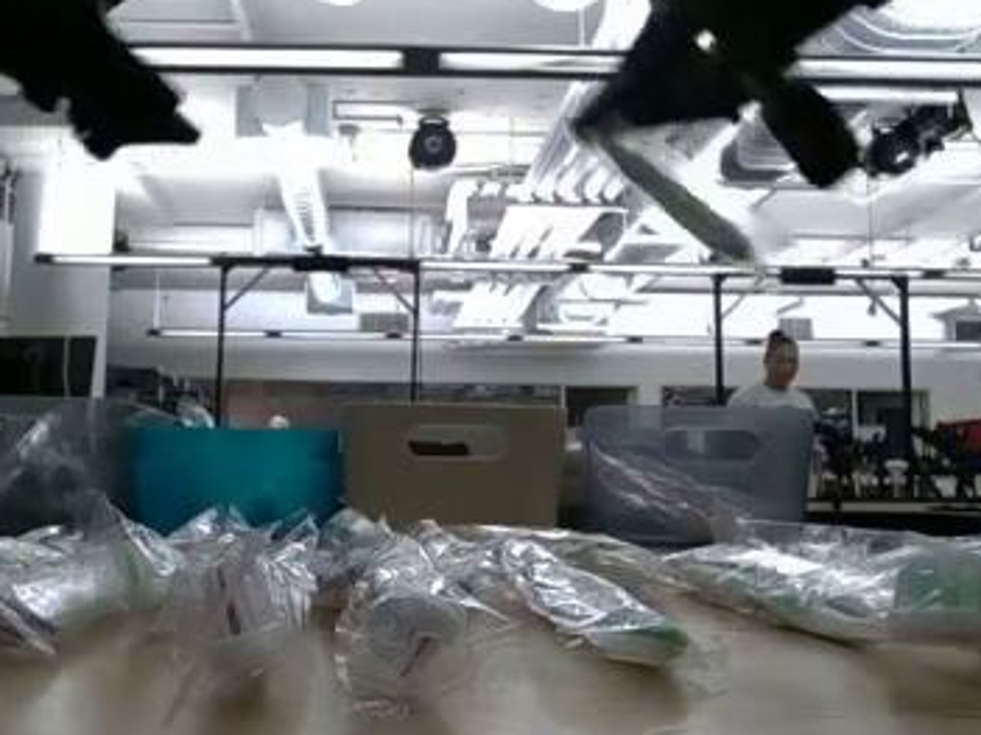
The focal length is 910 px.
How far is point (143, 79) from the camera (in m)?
0.503
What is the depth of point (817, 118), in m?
0.440
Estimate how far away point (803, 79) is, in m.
0.469
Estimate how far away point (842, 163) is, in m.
0.451
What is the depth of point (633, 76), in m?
0.445
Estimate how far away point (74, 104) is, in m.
0.572
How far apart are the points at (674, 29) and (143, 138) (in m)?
0.313
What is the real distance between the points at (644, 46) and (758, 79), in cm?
5.9
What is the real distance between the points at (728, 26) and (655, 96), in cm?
4.7
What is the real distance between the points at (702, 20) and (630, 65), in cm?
4.5
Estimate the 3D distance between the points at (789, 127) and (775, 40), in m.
0.063
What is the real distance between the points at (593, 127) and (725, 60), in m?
0.069
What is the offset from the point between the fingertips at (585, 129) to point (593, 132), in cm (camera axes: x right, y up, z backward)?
0.3, -0.4, 0.8
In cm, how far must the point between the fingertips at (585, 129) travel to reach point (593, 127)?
1.0
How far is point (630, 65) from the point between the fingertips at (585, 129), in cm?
3.9
